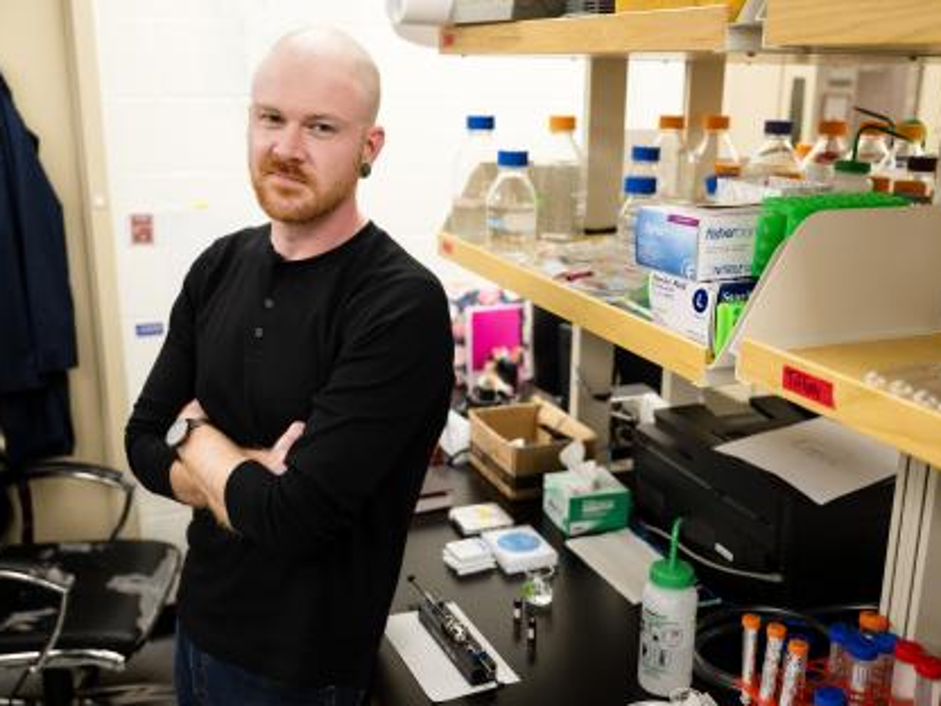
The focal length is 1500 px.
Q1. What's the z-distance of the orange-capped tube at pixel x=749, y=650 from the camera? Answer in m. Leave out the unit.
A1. 1.88

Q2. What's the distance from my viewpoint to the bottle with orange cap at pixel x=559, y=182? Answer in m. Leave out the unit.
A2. 2.63

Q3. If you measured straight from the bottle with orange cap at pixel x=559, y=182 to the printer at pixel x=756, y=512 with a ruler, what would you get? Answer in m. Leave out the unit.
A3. 0.74

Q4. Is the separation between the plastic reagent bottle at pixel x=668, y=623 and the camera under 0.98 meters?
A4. no

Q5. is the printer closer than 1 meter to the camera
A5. no

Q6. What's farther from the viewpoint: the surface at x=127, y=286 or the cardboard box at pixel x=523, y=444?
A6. surface at x=127, y=286

